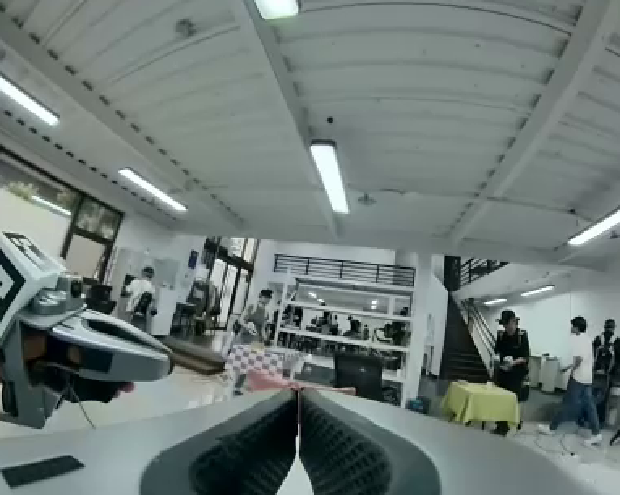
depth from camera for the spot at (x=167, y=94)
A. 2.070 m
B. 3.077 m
A.

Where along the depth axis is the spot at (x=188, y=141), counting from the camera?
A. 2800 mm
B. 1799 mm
A.

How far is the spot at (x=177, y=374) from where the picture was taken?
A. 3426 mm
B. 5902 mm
A.

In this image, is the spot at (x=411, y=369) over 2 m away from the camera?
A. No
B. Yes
B.

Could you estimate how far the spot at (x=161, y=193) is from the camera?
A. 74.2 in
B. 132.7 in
B.

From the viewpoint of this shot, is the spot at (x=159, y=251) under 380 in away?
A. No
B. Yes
B.

